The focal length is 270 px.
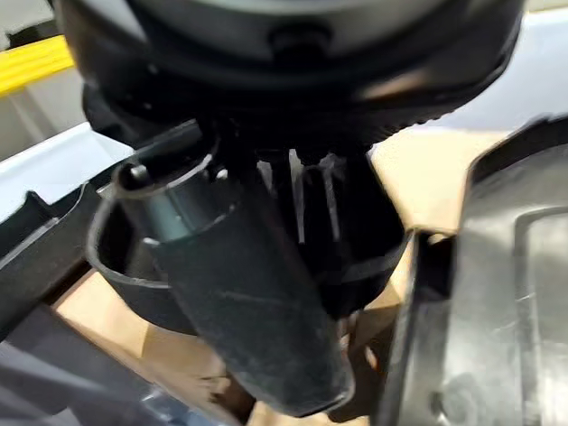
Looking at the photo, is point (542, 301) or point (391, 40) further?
point (542, 301)

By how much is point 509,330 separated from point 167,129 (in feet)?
0.406

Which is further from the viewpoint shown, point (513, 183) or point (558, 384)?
point (513, 183)

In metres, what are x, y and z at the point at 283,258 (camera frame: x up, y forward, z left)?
(-0.010, 0.060, 0.000)

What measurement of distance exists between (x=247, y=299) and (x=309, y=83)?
0.046 m

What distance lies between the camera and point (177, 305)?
75mm

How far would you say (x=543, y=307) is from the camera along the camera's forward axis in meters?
0.094

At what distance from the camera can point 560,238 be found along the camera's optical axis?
0.356ft

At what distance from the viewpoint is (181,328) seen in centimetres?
8.2

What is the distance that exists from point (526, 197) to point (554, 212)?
0.014 meters

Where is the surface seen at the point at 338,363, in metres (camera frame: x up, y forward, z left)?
(-0.040, 0.072, -0.014)

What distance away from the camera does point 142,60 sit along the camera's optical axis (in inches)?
1.91

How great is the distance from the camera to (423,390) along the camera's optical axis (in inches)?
3.61

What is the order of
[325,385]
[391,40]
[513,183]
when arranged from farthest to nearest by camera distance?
[513,183]
[325,385]
[391,40]

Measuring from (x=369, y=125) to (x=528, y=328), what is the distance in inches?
3.60

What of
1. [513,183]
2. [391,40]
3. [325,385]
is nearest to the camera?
[391,40]

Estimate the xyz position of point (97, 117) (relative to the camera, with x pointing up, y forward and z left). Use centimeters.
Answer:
(2.0, 5.9, 4.0)

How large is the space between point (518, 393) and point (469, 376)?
13mm

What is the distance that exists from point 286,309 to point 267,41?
54mm

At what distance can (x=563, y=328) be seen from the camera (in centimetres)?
8.7

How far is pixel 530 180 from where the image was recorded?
135 mm

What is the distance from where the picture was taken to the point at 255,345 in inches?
2.55

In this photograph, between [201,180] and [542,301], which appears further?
[542,301]
